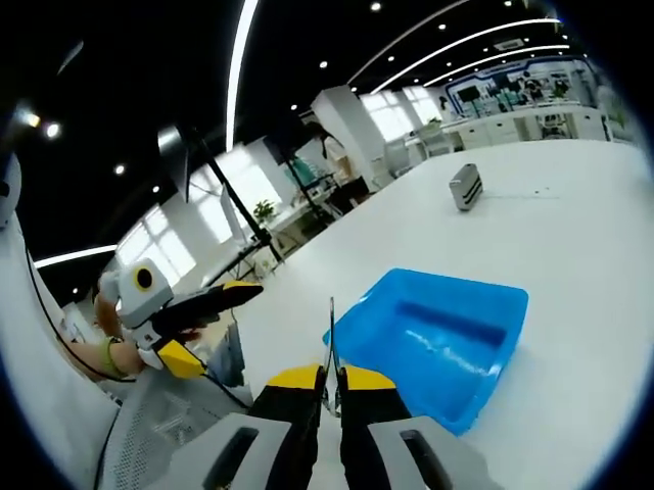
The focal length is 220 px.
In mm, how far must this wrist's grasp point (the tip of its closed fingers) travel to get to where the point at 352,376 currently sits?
42

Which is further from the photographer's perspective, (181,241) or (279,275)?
(181,241)

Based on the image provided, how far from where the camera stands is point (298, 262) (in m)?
0.641

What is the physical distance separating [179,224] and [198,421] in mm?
4282

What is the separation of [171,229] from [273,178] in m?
2.278

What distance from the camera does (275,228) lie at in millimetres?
2077

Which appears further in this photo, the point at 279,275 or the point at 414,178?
the point at 414,178

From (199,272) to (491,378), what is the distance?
4384 mm

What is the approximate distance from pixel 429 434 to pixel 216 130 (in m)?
4.000

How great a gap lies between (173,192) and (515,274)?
4.622m

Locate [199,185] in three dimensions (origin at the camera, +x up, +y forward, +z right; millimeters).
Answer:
(1454, 3425, -2483)

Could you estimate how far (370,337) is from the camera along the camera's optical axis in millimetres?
237

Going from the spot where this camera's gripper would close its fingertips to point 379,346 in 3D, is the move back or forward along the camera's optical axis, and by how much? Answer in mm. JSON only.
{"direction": "forward", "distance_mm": 101}

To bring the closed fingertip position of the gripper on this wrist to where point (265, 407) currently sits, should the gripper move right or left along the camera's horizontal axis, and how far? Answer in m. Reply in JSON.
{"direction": "left", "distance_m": 0.026}

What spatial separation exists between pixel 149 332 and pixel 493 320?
33.1 cm

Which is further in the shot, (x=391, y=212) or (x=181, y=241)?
(x=181, y=241)

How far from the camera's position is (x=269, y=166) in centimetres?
390.6

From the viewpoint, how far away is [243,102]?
247.6cm

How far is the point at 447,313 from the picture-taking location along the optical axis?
0.658ft

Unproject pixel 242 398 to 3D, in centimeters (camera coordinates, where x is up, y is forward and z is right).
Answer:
(-19.7, 24.5, -12.3)

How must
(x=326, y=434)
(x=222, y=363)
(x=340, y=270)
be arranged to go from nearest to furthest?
(x=326, y=434)
(x=340, y=270)
(x=222, y=363)

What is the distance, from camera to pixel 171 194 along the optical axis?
3.201 meters

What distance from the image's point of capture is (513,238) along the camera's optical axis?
0.228 meters

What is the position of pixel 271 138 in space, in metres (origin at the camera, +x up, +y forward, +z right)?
(1.109, 1.675, -0.523)

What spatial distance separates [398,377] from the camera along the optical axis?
180mm

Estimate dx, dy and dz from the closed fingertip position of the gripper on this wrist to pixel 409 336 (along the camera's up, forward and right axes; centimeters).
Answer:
(-2.1, 9.0, 8.3)

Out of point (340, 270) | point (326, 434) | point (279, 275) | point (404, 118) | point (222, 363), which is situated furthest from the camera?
point (404, 118)
